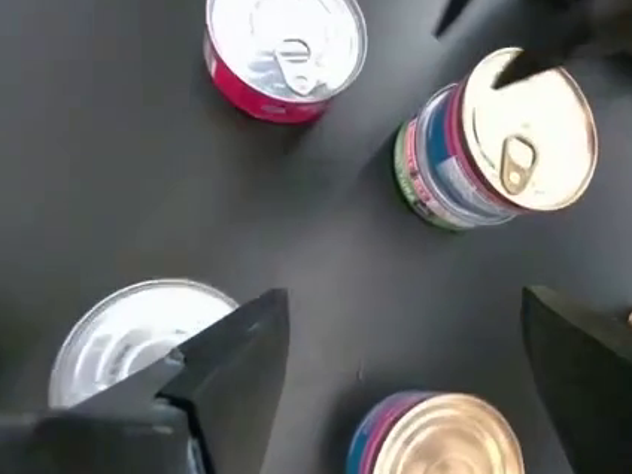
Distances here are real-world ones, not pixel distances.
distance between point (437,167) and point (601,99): 209 mm.
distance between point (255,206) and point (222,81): 68 mm.
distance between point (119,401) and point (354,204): 232 mm.
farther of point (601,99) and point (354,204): Point (601,99).
